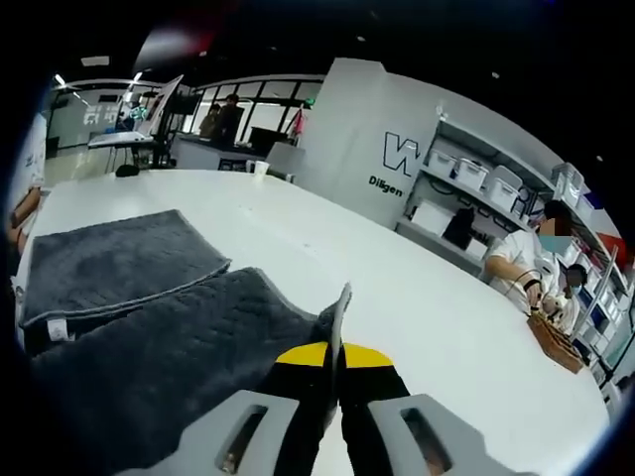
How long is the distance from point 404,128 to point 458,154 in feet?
2.52

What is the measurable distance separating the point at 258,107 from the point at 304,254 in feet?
15.57

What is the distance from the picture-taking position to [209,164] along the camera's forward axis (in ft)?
6.82

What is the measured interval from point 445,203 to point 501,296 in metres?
1.79

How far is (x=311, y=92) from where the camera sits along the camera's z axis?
3.11 meters

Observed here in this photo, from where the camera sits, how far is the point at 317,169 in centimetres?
269.0

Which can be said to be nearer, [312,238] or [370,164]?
[312,238]

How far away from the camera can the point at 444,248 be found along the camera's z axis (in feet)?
7.03

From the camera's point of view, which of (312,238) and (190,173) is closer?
(312,238)

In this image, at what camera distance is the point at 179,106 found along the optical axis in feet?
6.12

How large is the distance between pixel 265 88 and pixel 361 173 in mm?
3257

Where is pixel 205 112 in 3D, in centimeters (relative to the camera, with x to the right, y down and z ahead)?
(-347.3, -387.2, 427.1)

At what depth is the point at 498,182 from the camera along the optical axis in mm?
1394

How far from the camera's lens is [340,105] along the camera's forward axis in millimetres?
2346

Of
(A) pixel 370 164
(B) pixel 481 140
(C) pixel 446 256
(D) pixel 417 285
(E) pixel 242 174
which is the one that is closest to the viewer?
(D) pixel 417 285

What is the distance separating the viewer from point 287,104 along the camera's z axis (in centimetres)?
336.3

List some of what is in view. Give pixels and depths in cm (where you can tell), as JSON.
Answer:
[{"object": "white table", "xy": [416, 297], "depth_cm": 41.1}, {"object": "dark grey towel", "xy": [149, 336]}, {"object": "woven basket", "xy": [556, 343]}, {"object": "small label", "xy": [60, 328]}]

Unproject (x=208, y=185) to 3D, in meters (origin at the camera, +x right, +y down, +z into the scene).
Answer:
(-0.402, -0.212, 0.604)
